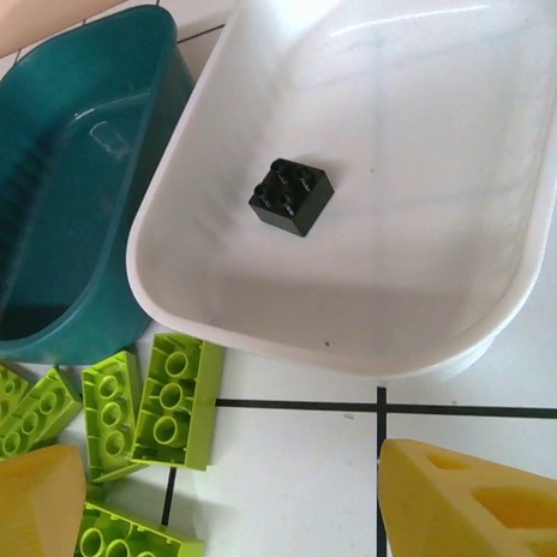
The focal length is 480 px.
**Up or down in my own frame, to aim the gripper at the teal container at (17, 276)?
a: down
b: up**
a: down

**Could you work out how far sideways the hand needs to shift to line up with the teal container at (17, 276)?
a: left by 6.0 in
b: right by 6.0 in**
a: left by 6.0 in

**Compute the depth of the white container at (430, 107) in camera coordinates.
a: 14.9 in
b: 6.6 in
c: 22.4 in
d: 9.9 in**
d: 9.9 in

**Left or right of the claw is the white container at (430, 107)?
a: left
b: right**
b: right

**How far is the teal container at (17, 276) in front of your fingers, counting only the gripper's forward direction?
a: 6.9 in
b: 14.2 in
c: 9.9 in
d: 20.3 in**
c: 9.9 in

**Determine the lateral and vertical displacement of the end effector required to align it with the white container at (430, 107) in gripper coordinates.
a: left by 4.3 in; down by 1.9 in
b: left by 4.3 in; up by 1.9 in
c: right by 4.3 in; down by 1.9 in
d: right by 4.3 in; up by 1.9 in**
d: right by 4.3 in; up by 1.9 in

